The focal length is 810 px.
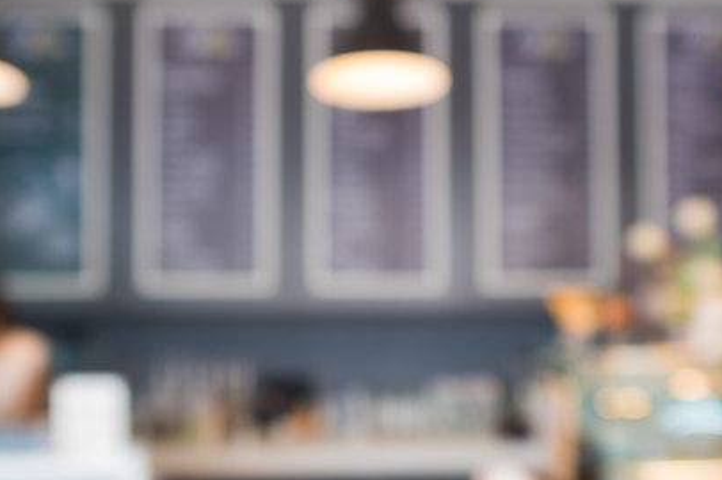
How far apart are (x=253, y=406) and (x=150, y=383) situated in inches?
20.7

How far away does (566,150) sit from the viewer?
11.3ft

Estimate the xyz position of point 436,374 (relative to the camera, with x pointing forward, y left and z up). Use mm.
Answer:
(3803, -354, -627)

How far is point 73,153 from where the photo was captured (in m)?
3.40

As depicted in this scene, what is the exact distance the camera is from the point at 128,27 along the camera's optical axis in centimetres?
341

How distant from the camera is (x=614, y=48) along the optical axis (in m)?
3.44

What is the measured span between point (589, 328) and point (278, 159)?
149cm

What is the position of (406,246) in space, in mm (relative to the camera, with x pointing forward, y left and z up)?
(3419, -191, -26)

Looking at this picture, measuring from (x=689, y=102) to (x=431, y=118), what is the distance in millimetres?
1113

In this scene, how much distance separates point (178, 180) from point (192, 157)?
0.37 ft

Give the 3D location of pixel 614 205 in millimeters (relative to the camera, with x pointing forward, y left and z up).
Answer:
(3413, -1073, 147)

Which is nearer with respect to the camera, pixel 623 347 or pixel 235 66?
pixel 623 347

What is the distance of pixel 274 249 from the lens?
3.41 metres

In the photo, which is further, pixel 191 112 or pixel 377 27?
pixel 191 112

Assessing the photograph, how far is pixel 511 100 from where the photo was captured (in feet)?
11.3

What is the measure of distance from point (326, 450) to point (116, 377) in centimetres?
105

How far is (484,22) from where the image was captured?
3.44 m

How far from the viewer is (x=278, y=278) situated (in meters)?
3.39

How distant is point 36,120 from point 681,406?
271 centimetres

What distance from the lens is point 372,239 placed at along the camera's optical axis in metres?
3.41
